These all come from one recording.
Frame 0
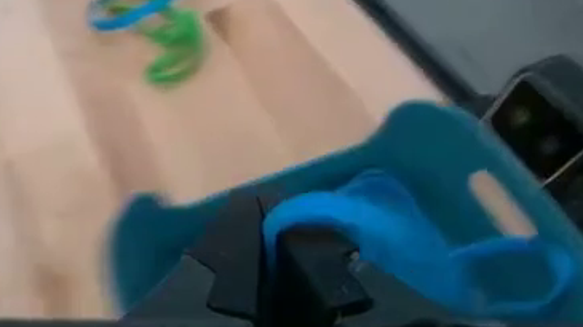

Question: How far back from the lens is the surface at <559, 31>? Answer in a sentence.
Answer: The camera is 151.0 centimeters from the surface at <559, 31>.

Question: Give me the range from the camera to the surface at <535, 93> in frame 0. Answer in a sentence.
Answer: It's 24.9 centimeters away.

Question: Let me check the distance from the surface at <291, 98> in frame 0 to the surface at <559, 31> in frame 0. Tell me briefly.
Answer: Just about 145.3 centimeters.

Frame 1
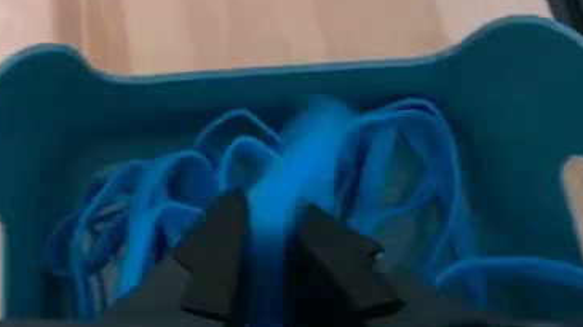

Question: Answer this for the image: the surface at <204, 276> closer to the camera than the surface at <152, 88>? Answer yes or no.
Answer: yes

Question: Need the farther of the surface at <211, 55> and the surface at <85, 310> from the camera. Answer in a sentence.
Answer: The farther one is the surface at <211, 55>.

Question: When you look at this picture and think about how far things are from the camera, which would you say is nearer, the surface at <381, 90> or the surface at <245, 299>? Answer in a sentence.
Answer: That would be the surface at <245, 299>.

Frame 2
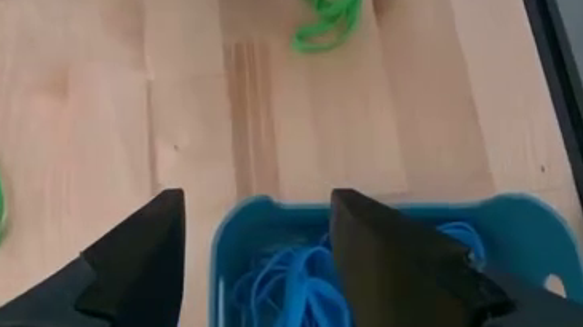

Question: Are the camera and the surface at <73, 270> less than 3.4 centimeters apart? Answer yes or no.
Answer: no

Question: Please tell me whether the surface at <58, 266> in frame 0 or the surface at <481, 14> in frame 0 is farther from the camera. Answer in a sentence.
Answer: The surface at <481, 14> in frame 0 is further.

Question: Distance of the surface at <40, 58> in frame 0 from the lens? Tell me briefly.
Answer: Roughly 29.2 centimeters.

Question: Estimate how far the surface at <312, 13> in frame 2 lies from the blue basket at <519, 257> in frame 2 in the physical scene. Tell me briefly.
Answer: About 17.3 centimeters apart.

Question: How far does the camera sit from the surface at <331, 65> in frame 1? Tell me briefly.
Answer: 14.2 centimeters or so.

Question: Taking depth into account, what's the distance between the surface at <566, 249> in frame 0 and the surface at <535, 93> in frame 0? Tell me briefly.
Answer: About 8.3 centimeters apart.

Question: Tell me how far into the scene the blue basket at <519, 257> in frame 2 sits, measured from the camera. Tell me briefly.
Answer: Looks like 26.5 centimeters.

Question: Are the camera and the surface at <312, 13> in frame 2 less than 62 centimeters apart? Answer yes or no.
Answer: yes

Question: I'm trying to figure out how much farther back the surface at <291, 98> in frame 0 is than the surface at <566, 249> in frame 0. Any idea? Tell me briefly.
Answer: by 9.6 centimeters

